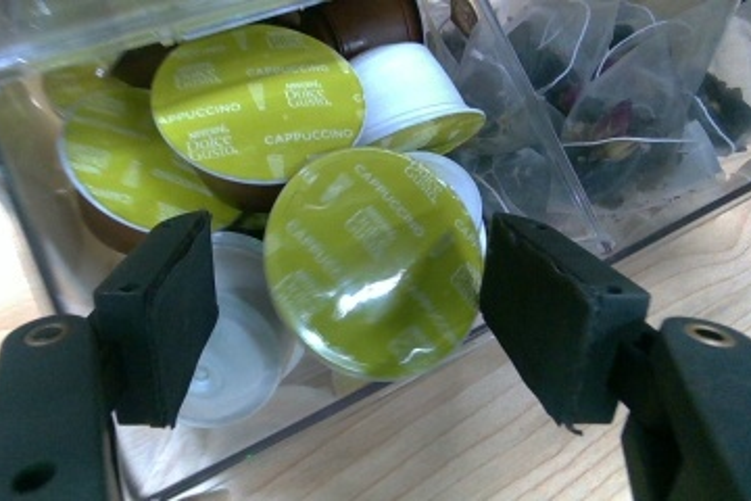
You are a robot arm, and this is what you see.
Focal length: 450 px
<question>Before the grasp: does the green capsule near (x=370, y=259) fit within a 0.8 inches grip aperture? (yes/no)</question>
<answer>No.</answer>
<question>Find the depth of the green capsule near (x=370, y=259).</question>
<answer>About 3.9 inches.</answer>
